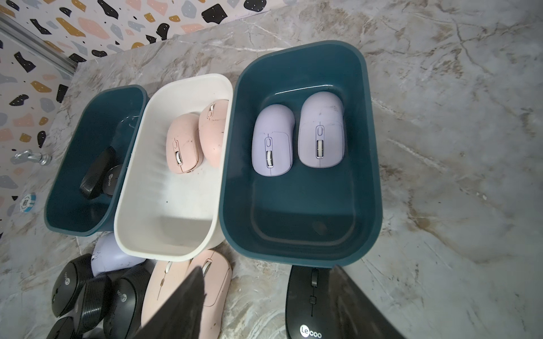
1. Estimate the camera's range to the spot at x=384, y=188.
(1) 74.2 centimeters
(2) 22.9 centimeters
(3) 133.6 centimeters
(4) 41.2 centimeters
2
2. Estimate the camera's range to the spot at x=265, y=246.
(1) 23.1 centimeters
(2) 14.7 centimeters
1
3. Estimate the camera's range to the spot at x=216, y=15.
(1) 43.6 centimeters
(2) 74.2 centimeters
1
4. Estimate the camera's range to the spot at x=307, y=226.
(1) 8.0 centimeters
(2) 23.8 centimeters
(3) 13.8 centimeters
2
